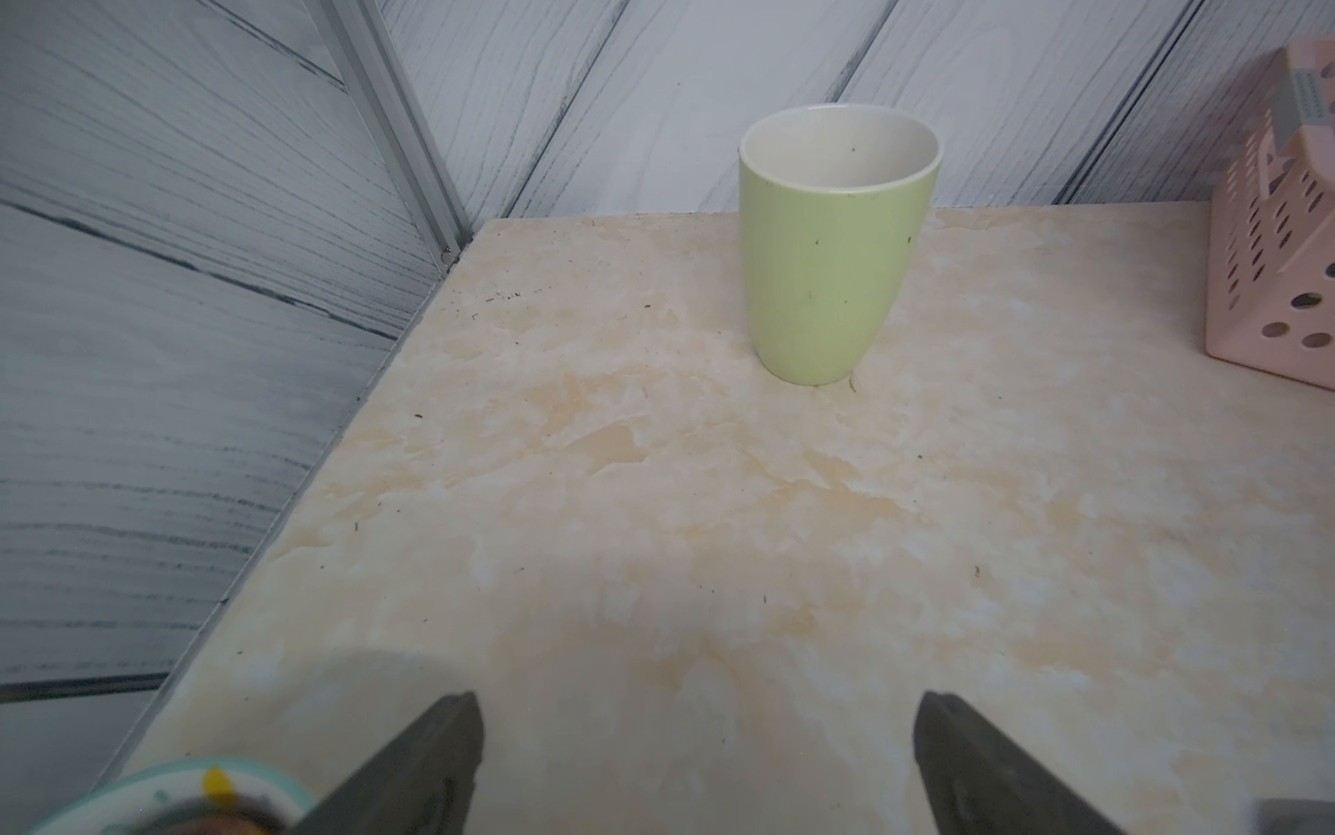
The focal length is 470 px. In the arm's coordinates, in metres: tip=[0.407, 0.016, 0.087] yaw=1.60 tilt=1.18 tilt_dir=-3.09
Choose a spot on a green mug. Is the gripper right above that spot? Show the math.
Green mug: pixel (841, 166)
Spot straight below the gripper: (694, 760)
Error right in the picture ≈ 0.076 m
Error up in the picture ≈ 0.204 m
Picture right, in the arm's axes = (cos(yaw), sin(yaw)) = (cos(1.60), sin(1.60)) = (-0.029, 1.000)
Picture up, in the arm's axes = (-sin(yaw), cos(yaw)) = (-1.000, -0.029)
Move = error right * picture right + error up * picture up = 0.076 * (-0.029, 1.000) + 0.204 * (-1.000, -0.029) = (-0.206, 0.070) m
New position = tip + move = (0.407, 0.016) + (-0.206, 0.070) = (0.201, 0.086) m
Length of the move = sqrt((-0.206)^2 + 0.070^2) = 0.218 m
Lined up (within 0.02 m)? 0.218 >= 0.02, so no
